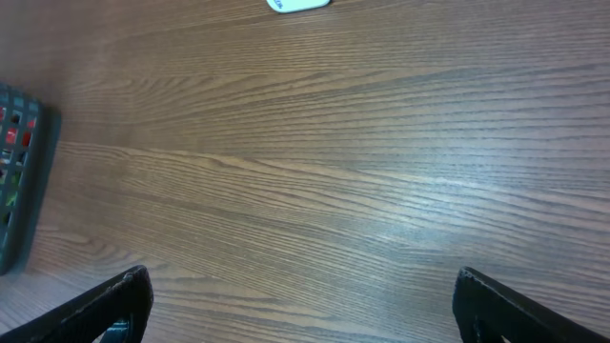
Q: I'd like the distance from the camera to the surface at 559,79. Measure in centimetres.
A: It's 28.9 cm away.
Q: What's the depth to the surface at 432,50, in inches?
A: 13.5 in from the camera.
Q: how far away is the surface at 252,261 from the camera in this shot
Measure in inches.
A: It's about 15.3 in away.
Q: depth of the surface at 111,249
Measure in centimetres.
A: The surface at 111,249 sits about 49.4 cm away.
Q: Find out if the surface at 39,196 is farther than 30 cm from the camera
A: Yes.
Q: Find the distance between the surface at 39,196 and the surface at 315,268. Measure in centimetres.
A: Around 57.2 cm.
